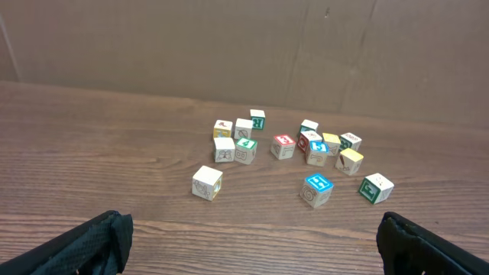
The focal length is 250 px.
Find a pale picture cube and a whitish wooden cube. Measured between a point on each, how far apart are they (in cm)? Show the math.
Pale picture cube: pixel (208, 176), depth: about 32.3 cm
Whitish wooden cube: pixel (376, 188), depth: about 35.4 cm
Offset across the image: about 23.7 cm
Depth offset = 35.4 - 32.3 = 3.1 cm
Distance = sqrt(offset across the image^2 + depth offset^2) = sqrt(23.7^2 + 3.1^2) = 23.9 cm
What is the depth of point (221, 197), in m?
0.335
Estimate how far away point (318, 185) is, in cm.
33.7
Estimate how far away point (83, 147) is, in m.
0.389
